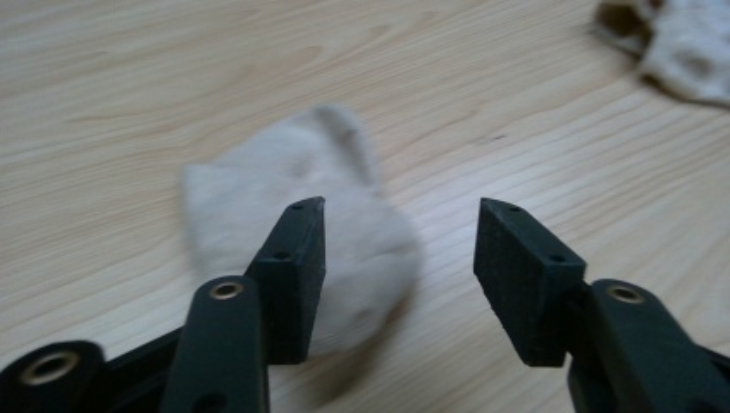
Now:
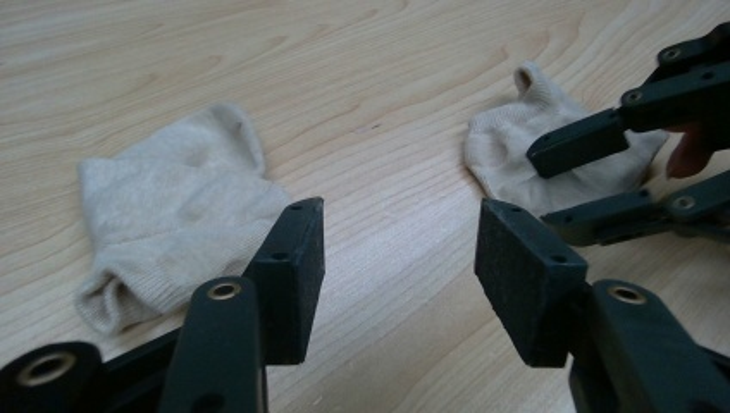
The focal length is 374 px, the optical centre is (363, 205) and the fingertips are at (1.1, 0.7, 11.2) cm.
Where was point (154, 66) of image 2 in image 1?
[250, 57]
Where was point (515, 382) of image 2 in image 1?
out of view
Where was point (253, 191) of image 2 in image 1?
[369, 217]
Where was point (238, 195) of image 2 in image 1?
[351, 221]
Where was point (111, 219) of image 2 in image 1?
[217, 241]
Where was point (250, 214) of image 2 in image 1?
[369, 246]
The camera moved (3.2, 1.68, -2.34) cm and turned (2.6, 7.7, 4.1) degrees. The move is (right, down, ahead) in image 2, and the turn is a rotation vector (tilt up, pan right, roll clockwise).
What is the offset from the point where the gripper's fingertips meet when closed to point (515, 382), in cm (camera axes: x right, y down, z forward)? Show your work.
Match in image 1: out of view, so can't triangulate
Depth by eye: about 13.3 cm
Right of the camera = (x - centre x) * depth / focal length = (515 - 363) * 13.3 / 374 = 5.4 cm
Down from the camera = (y - centre y) * depth / focal length = (382 - 205) * 13.3 / 374 = 6.3 cm
From the fingertips = (right, down, depth) - fingertips = (5.4, 6.3, 13.3) - (1.1, 0.7, 11.2) = (4.3, 5.6, 2.1) cm
Would closing now pinch that exact spot? no
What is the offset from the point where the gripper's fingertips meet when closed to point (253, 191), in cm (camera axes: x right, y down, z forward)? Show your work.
Match in image 1: (369, 217)
Lens distortion: small
Without the rotation = (369, 217) rotated by (-2.6, -7.7, -4.1) degrees = (320, 236)
Disparity in x = 320 - 253 = 67 px
Pixels from centre = 320 - 363 = -43 px
Depth = (focal length * move right - pixels from centre * move ahead) / disparity = (374 * 3.2 - (-43) * (-2.34)) / 67 = (1196.8 - 100.62) / 67 = 1096.18 / 67 = 16.4 cm
Right of the camera = (x - centre x) * depth / focal length = (253 - 363) * 16.4 / 374 = -4.8 cm
Down from the camera = (y - centre y) * depth / focal length = (191 - 205) * 16.4 / 374 = -0.6 cm
From the fingertips = (right, down, depth) - fingertips = (-4.8, -0.6, 16.4) - (1.1, 0.7, 11.2) = (-5.9, -1.3, 5.2) cm
Would closing now pinch that exact spot? no
